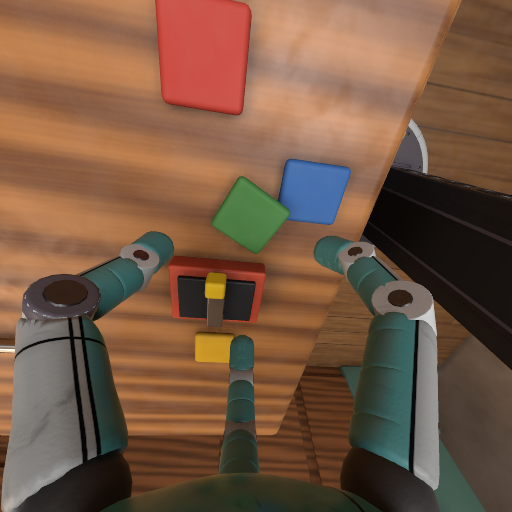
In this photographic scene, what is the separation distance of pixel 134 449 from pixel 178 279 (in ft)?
4.51

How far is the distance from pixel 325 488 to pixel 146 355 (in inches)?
13.67

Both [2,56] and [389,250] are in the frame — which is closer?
[2,56]

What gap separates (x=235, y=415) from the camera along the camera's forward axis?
107 millimetres

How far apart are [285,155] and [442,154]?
1082 millimetres

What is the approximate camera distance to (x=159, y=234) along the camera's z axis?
9.7cm

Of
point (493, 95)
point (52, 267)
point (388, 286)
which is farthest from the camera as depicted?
point (493, 95)

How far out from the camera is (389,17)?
5.76 inches

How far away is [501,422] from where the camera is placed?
130.9 centimetres

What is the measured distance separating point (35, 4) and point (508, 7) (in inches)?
49.14

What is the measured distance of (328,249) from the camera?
0.315 feet

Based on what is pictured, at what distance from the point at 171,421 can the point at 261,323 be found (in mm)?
319

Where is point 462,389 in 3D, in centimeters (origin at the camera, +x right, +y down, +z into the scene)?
(147.2, 95.2, 153.6)

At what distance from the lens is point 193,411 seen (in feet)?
1.34

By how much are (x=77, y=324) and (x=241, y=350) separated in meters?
0.10

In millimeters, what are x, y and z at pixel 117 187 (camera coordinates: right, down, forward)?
(-125, -62, 194)

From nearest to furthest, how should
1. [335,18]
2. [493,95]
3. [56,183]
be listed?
[335,18] → [56,183] → [493,95]

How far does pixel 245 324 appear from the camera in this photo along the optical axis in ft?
0.96

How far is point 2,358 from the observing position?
304mm

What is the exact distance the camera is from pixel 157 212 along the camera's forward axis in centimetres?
20.8

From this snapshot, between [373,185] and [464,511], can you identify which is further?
[464,511]

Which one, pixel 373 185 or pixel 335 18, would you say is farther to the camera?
pixel 373 185

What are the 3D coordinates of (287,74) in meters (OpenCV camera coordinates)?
(0.023, -0.134, 0.159)
